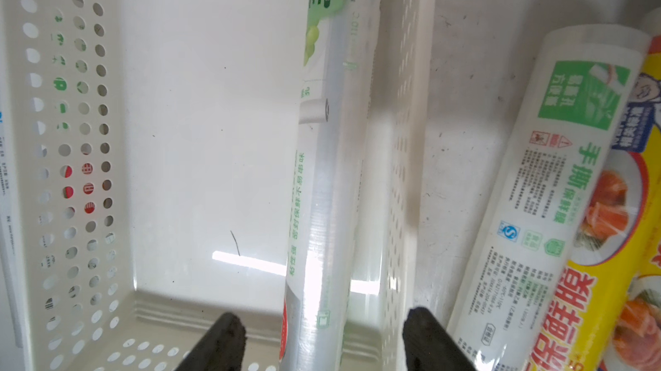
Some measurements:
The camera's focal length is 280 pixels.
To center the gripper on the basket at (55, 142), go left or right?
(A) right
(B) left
(B)

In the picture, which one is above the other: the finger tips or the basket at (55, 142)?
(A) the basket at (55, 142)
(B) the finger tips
(A)

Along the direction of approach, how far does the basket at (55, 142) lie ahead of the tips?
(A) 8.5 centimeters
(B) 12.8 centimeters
(B)

